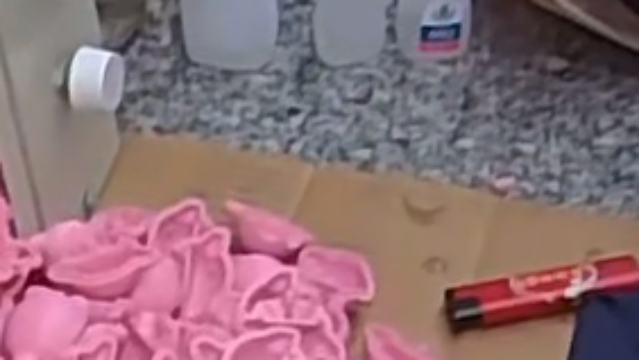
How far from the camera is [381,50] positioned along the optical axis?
2.258ft

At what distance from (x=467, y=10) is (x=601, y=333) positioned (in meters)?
0.20

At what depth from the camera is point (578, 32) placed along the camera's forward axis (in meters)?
0.68

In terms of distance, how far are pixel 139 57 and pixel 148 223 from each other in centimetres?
14.9

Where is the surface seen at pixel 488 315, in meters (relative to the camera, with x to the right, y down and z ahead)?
(0.063, 0.051, 0.554)

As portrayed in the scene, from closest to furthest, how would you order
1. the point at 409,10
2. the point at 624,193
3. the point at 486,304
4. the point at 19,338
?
the point at 19,338 < the point at 486,304 < the point at 624,193 < the point at 409,10

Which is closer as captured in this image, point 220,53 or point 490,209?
point 490,209

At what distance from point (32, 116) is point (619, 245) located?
23.8cm

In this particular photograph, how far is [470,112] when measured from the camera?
2.162 feet

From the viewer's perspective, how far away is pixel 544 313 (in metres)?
0.55

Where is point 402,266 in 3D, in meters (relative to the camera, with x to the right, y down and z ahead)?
(0.032, 0.033, 0.573)

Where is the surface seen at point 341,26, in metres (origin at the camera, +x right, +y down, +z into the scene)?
(0.010, -0.071, 0.686)

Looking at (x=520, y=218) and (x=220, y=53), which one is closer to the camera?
(x=520, y=218)

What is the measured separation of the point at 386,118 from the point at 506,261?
11.1 centimetres

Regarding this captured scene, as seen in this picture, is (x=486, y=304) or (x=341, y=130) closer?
(x=486, y=304)

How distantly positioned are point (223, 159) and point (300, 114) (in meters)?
0.05

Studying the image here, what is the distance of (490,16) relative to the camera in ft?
2.31

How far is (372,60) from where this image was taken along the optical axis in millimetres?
688

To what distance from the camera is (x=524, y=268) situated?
0.58m

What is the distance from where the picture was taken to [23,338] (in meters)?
0.48

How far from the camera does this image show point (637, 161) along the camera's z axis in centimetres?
63.0

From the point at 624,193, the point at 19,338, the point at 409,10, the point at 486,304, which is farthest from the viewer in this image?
the point at 409,10
